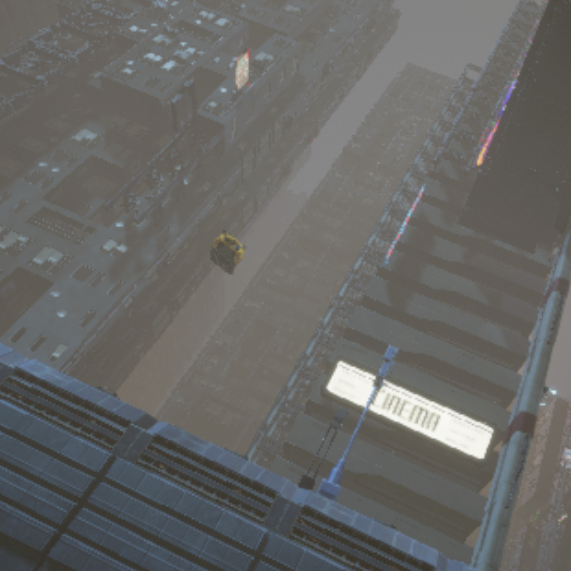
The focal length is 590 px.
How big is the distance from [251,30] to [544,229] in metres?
39.0

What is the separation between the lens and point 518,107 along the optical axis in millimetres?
35742

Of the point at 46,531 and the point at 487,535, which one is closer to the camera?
the point at 46,531

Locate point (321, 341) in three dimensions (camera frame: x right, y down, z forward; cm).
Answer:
(285, 413, 4291)

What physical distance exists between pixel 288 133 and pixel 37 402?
47.4m

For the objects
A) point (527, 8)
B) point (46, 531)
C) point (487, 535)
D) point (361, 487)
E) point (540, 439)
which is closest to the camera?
point (46, 531)

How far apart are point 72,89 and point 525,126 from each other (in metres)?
39.6

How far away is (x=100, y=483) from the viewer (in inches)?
807

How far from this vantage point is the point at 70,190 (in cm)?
5089

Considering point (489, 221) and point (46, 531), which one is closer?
point (46, 531)

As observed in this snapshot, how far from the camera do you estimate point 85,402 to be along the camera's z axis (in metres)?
22.8

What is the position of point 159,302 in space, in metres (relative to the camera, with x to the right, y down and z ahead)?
(-10.00, 1.50, 49.92)

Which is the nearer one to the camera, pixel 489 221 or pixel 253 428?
pixel 489 221

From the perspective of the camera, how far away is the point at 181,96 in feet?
156

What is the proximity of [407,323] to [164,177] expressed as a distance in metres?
23.7

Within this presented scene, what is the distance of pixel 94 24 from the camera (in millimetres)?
58490

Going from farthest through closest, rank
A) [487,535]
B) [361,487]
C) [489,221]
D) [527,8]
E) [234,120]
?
1. [527,8]
2. [234,120]
3. [489,221]
4. [361,487]
5. [487,535]

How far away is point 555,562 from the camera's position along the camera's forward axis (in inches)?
1780

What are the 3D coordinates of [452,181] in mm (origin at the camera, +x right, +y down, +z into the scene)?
(14276, -8769, 48720)

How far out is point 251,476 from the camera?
21390 mm

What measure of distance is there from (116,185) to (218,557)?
1523 inches

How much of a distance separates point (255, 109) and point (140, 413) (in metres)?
37.9

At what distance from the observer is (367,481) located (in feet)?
110
